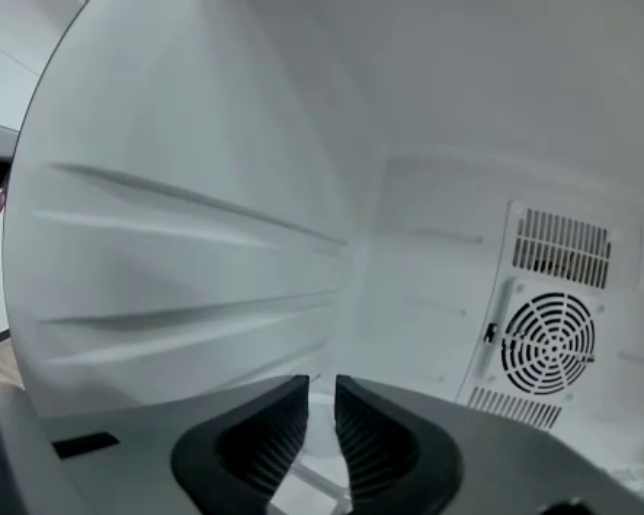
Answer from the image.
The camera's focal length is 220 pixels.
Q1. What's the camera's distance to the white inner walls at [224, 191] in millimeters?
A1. The camera is 80 mm from the white inner walls at [224, 191].

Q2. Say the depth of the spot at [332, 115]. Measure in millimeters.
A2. Depth: 122 mm.

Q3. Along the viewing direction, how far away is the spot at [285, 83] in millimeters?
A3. 89 mm, roughly.

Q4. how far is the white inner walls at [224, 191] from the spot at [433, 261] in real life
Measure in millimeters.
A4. Roughly 157 mm.

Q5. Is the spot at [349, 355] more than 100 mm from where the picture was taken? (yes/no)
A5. Yes

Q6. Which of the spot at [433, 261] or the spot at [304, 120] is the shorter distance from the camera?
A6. It looks like the spot at [304, 120] is nearer.

